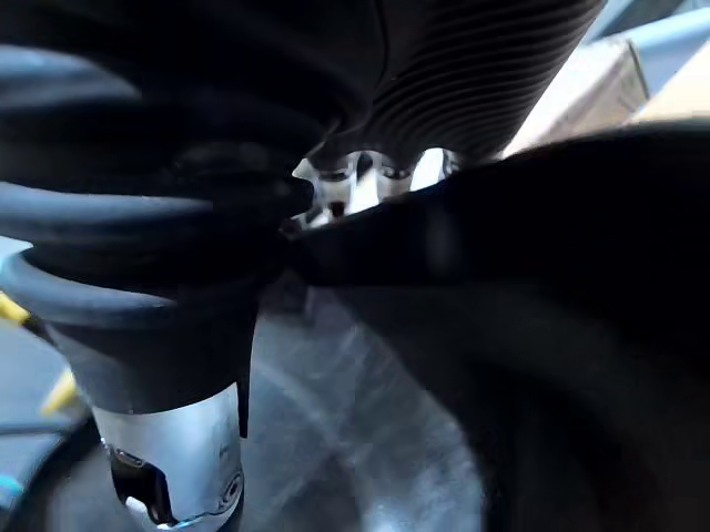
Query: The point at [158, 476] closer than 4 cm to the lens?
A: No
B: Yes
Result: A: No
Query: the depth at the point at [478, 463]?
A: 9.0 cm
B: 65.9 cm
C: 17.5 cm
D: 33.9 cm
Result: A: 9.0 cm
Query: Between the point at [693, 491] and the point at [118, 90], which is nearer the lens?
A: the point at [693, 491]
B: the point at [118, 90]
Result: B: the point at [118, 90]
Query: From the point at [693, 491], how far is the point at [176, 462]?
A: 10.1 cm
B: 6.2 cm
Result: A: 10.1 cm
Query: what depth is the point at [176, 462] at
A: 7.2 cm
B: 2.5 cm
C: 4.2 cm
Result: A: 7.2 cm
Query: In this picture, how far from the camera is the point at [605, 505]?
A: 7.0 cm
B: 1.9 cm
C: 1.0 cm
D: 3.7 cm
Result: A: 7.0 cm
